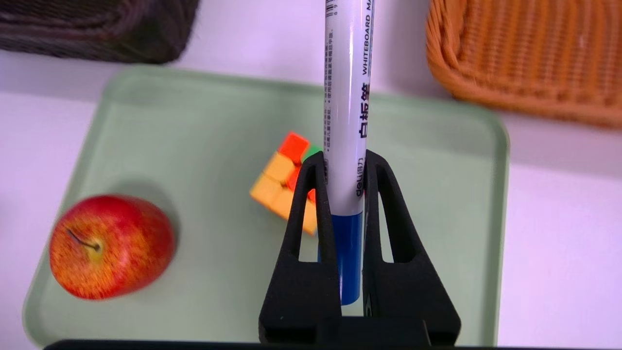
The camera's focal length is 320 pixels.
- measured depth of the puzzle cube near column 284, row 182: 22.6 centimetres
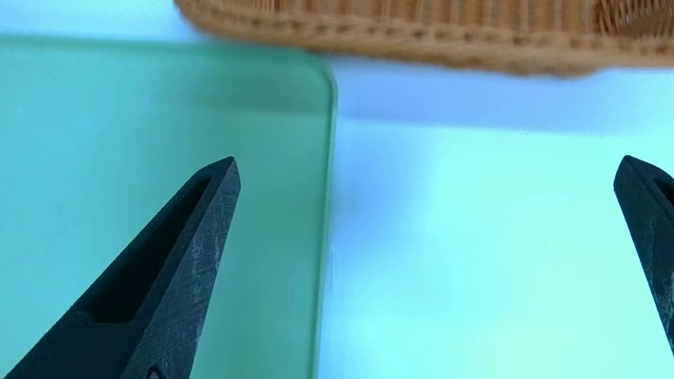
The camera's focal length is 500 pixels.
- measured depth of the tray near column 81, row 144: 33.7 centimetres
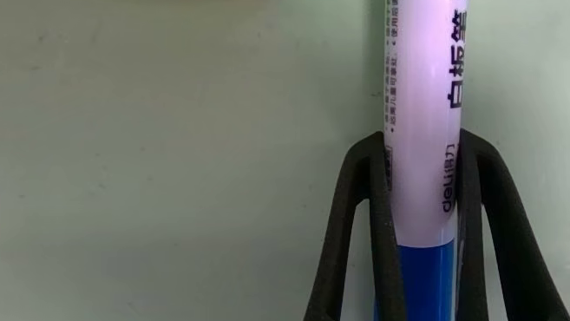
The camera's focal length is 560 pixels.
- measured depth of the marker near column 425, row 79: 10.1 centimetres
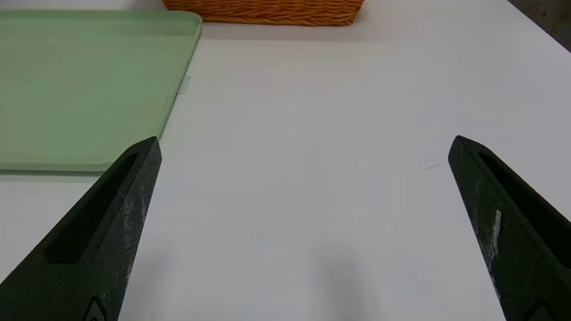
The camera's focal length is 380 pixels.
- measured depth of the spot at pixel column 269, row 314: 18.8 centimetres
